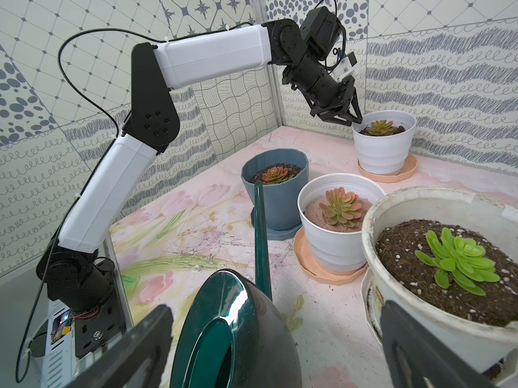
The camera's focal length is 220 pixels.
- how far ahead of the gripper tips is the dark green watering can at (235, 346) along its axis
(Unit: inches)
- The dark green watering can at (235, 346): 1.8 inches.
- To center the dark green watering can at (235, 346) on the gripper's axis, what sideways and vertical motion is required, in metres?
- Move 0.032 metres to the left and 0.103 metres down.
